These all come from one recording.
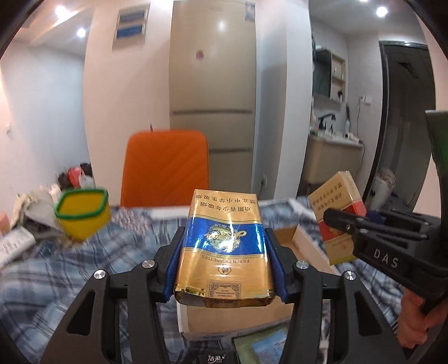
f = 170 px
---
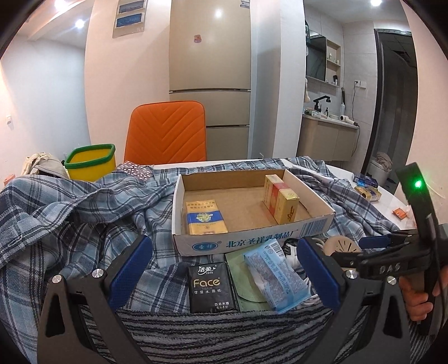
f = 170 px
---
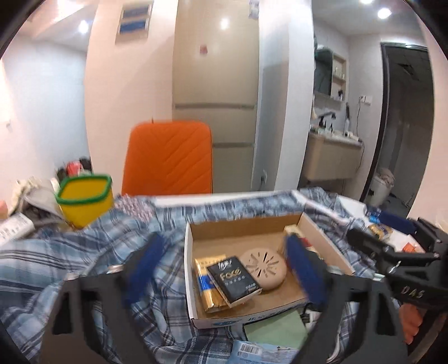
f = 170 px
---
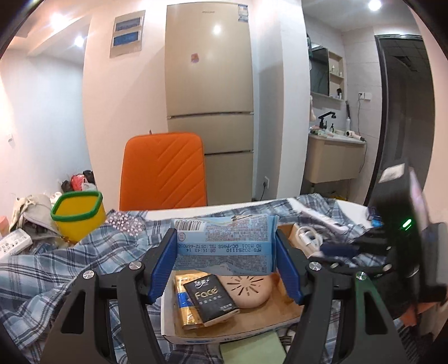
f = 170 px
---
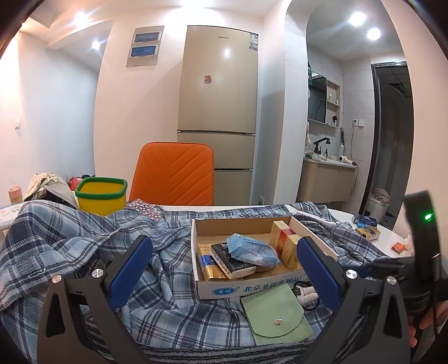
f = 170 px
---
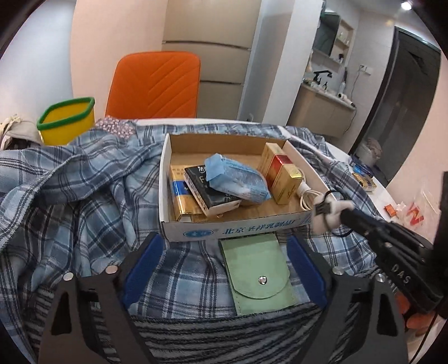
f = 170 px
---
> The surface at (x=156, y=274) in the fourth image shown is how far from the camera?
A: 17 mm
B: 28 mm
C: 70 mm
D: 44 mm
C: 70 mm
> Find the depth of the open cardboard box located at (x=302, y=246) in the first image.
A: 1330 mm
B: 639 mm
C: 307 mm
C: 307 mm
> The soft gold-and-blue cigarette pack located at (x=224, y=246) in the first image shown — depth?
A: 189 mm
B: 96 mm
B: 96 mm
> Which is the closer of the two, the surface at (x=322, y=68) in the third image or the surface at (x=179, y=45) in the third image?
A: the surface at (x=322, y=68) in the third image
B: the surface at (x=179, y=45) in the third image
B: the surface at (x=179, y=45) in the third image
